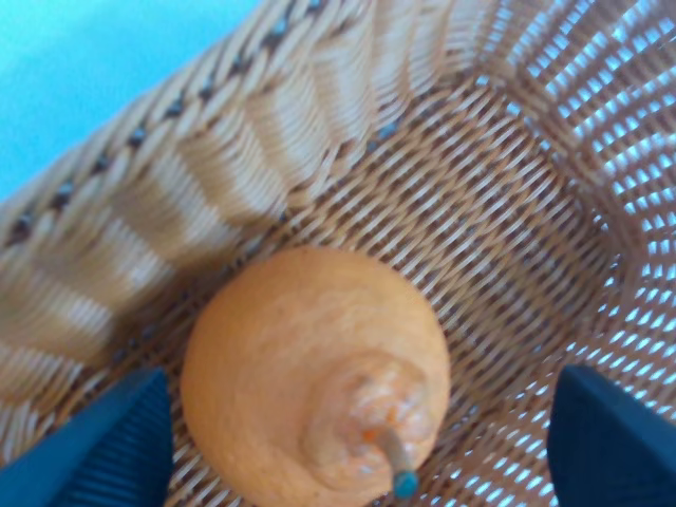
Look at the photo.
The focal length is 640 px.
(1) Of the point at (315, 372) and the basket at (318, 117), which one is farther from the camera?
Solution: the basket
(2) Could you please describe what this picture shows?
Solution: A rounded orange-tan object with a knobbly top and a short green-tipped stem sits in a woven basket, with two blurry dark gripper fingers at the lower edges.
(3) distance camera the spot at (285, 442)
Solution: 162 mm
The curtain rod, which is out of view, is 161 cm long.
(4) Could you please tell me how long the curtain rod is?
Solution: 161 cm long
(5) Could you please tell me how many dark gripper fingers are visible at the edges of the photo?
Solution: There are two gripper fingers visible.
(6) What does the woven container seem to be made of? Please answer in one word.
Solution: Wicker
(7) For this photo, is the spot at (308, 153) or the spot at (503, 112) closer to the camera?
Solution: the spot at (308, 153)
